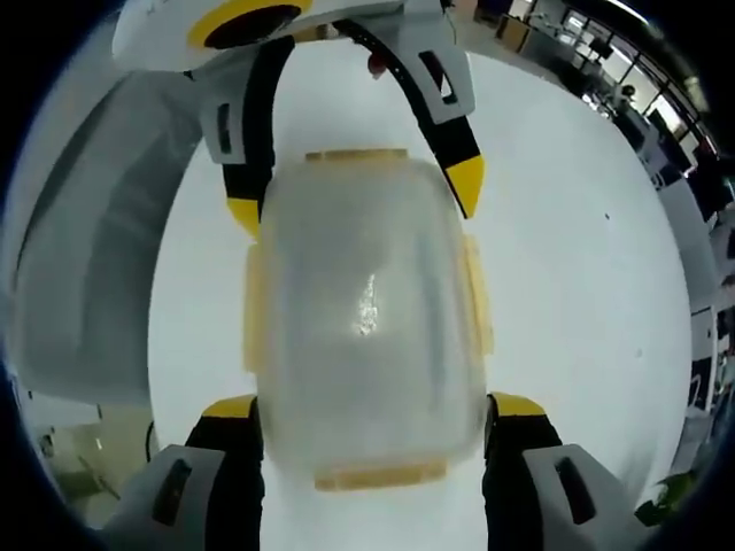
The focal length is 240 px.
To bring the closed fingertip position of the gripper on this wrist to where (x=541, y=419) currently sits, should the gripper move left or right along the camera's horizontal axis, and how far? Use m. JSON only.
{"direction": "right", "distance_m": 0.058}

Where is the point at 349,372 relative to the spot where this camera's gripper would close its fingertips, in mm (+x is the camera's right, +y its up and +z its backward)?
(-21, 13, 19)

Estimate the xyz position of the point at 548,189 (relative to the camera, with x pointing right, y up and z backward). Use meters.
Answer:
(0.218, 0.113, -0.223)

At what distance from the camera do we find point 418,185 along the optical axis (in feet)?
0.445

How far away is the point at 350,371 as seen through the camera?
10.8 centimetres

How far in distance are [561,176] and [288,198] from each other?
34.2 centimetres

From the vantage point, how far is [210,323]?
17.0 centimetres

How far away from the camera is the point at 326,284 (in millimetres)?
119

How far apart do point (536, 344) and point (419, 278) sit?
0.474 feet

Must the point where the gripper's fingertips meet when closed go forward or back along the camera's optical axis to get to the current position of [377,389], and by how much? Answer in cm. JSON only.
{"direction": "back", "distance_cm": 2.1}

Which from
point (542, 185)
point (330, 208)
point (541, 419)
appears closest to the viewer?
point (541, 419)

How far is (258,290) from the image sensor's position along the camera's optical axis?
0.114 m

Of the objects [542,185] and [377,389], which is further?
[542,185]

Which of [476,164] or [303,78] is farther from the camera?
[303,78]

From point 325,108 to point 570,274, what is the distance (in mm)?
341

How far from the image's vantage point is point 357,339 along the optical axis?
0.372 feet

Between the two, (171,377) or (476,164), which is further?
(171,377)

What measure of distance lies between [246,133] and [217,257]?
0.446 feet

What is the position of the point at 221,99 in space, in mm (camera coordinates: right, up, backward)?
(-62, 76, -65)

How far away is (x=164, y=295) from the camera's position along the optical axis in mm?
174

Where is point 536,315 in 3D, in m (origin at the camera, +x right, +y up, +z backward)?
(0.150, -0.029, -0.181)

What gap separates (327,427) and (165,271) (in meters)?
0.217

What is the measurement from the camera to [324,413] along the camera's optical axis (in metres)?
0.100

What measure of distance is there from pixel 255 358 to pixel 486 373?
16.4cm

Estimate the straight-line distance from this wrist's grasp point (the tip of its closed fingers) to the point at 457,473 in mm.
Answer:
118

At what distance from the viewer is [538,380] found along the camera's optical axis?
165mm

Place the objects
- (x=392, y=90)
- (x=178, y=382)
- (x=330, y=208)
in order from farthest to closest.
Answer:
1. (x=392, y=90)
2. (x=178, y=382)
3. (x=330, y=208)
